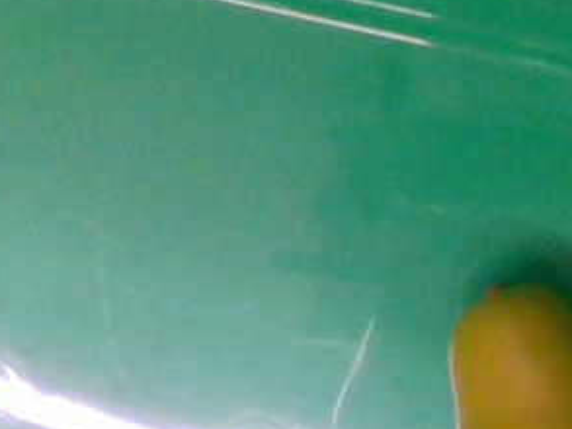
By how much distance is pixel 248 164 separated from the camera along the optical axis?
0.997ft

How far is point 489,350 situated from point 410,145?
5.5 centimetres

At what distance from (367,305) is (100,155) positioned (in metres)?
0.078

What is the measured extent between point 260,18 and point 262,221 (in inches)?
2.02

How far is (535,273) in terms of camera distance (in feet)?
0.969

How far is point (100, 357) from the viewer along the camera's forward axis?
0.320 metres

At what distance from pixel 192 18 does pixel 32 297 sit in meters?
0.085

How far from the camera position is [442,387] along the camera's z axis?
1.001 ft

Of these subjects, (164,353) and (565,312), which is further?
(164,353)

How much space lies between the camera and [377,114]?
29.5 centimetres

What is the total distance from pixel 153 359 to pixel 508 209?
0.331ft

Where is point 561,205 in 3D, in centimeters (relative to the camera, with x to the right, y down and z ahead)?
(6.8, -0.2, 29.1)

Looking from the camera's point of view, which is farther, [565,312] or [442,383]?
[442,383]

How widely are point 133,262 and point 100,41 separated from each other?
5.7 centimetres

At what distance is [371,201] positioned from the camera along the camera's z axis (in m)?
0.300

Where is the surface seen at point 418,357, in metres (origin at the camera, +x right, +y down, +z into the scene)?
(0.034, 0.037, 0.305)

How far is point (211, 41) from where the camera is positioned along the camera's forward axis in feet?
0.983

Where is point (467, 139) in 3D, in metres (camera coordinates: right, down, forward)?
(0.045, -0.019, 0.292)

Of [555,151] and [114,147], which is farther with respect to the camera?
[114,147]

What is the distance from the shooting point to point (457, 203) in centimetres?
29.6

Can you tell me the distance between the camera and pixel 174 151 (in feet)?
1.006
